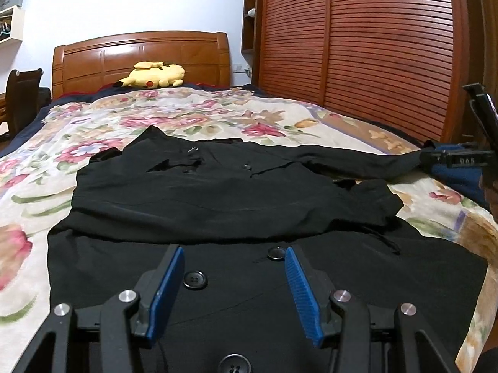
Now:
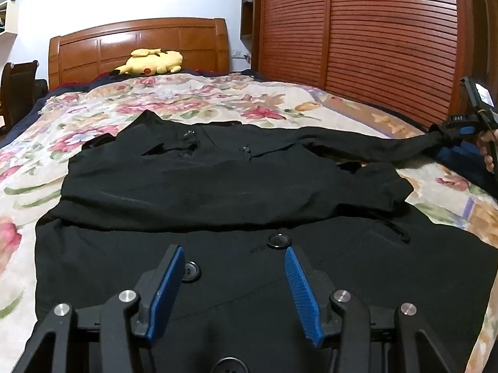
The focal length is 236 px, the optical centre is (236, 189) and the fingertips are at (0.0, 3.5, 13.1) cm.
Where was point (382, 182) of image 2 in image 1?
[376, 198]
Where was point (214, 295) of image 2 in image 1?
[218, 300]
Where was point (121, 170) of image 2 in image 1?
[129, 184]
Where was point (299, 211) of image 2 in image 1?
[297, 226]
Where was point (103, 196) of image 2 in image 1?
[113, 209]
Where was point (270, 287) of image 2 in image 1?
[272, 293]
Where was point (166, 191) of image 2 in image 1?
[174, 206]
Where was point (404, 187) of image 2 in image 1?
[395, 203]
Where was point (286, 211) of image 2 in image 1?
[286, 226]
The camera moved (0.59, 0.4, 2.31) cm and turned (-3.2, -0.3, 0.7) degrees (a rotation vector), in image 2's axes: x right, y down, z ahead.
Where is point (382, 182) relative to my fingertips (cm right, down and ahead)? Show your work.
Same point in image 1: (376, 198)
Lens distortion: too large to triangulate
Depth by eye ≈ 28.6 cm
Right of the camera ≈ 20.6 cm
Down from the camera ≈ -1.0 cm
From the fingertips = (right, down, depth) - fingertips = (20.6, -1.0, 28.6) - (0.0, 3.5, 13.1) = (20.6, -4.5, 15.5) cm
Between the fingers? no
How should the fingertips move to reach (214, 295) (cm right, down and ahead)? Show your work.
Same point in image 1: (218, 300)
Lens distortion: too large to triangulate
Depth by eye ≈ 17.1 cm
Right of the camera ≈ -1.8 cm
Down from the camera ≈ 8.3 cm
From the fingertips = (right, down, depth) - fingertips = (-1.8, 8.3, 17.1) - (0.0, 3.5, 13.1) = (-1.8, 4.8, 4.0) cm
Between the fingers? no
